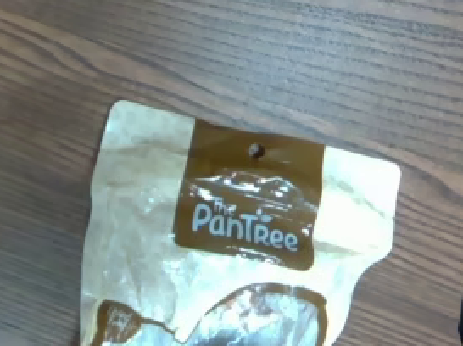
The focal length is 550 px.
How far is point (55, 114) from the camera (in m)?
0.288
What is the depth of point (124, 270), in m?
0.273
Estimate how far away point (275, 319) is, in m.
0.268
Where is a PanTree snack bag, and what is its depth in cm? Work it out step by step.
Position in the image: (241, 217)
Opposite edges: (85, 250), (354, 289)
Size in the image = sqrt((354 - 85)^2 + (289 - 250)^2) = 272 px
True size: about 13.9 cm
Depth = focal length * true size / size in the image = 550 * 13.9 / 272 = 28.1 cm
